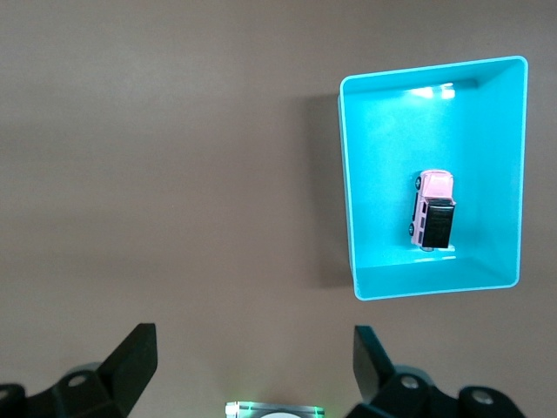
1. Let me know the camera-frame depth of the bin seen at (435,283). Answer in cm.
approx. 51.7 cm
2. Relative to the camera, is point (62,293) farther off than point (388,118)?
yes
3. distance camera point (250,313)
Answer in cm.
approx. 62.6 cm
